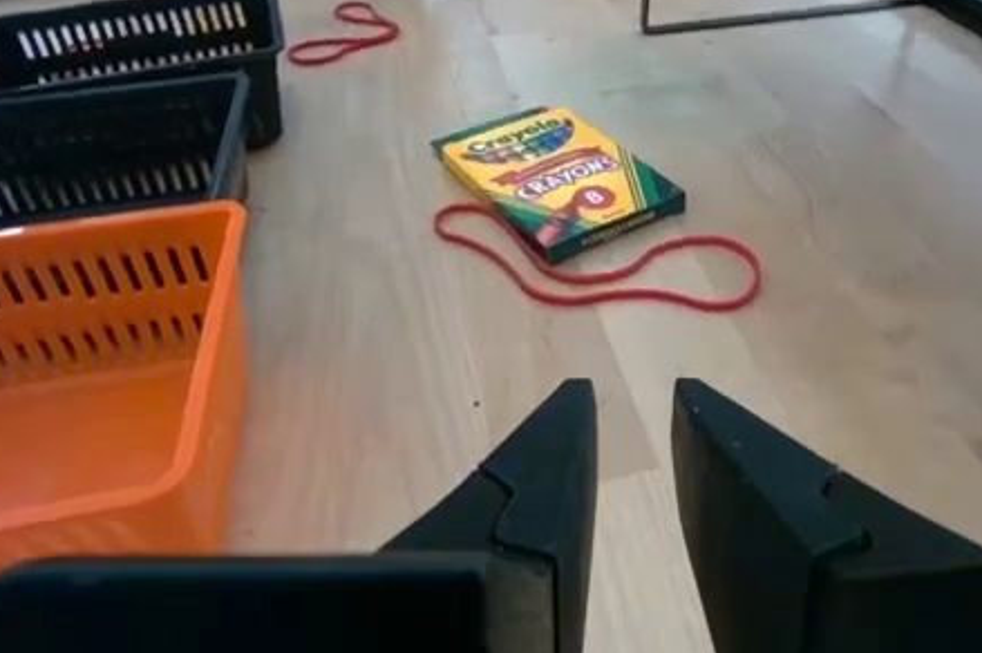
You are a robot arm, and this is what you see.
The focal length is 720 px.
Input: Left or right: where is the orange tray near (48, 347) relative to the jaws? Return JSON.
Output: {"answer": "left"}
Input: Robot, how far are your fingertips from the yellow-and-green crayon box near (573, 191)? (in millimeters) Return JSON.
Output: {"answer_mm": 212}
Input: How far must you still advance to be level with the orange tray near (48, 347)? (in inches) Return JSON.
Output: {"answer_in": 4.9}
